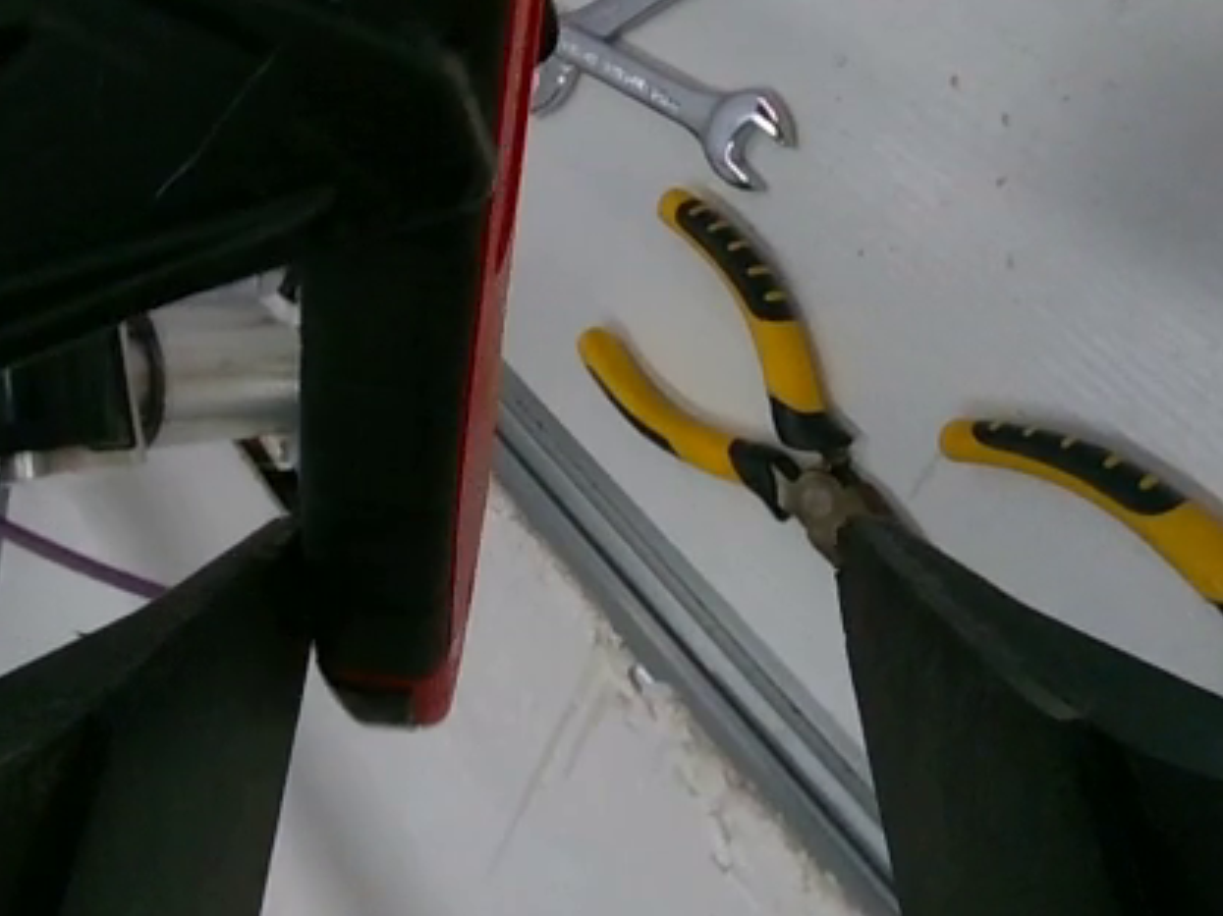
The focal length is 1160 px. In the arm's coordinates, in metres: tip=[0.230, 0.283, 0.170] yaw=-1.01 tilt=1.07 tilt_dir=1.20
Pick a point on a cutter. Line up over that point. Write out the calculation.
Cutter: at (393, 446)
Spot straight below the gripper: (573, 546)
Offset right in the picture: about 0.014 m, after correcting for the viewing angle (in raw pixels, the point is left of the landing spot)
Offset up in the picture: about 0.017 m
Picture right, in the arm's axes = (cos(yaw), sin(yaw)) = (cos(-1.01), sin(-1.01)) = (0.532, -0.847)
Picture up, in the arm's axes = (-sin(yaw), cos(yaw)) = (0.847, 0.532)
Move = offset right * picture right + offset up * picture up = 0.014 * (0.532, -0.847) + 0.017 * (0.847, 0.532) = (0.022, -0.003) m
Goal = tip + move = (0.230, 0.283) + (0.022, -0.003) = (0.252, 0.280) m
Distance to move = sqrt(0.022^2 + (-0.003)^2) = 0.022 m
Already lined up (within 0.02 m)? 0.022 >= 0.02, so no
